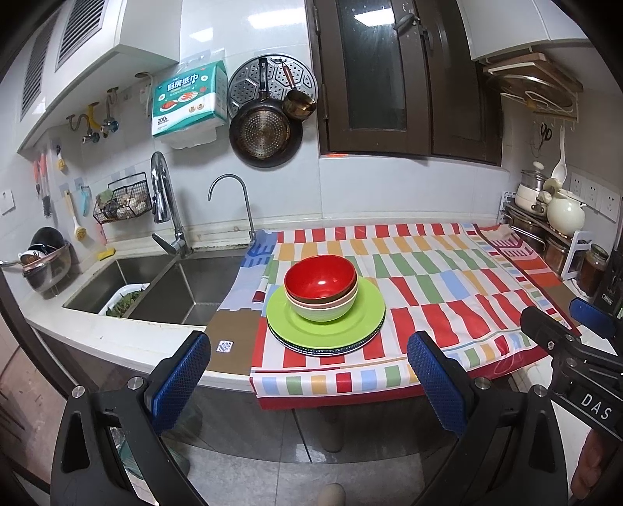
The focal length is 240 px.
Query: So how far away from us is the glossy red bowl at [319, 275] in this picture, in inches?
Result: around 17.7 in
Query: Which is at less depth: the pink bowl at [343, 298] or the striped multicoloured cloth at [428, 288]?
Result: the pink bowl
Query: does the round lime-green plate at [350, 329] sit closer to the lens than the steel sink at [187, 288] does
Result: yes
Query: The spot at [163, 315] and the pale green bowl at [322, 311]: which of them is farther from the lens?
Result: the spot at [163, 315]
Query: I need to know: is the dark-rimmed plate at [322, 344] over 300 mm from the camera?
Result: yes
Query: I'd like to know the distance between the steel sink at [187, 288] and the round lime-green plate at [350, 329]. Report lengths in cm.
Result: around 66.3 cm
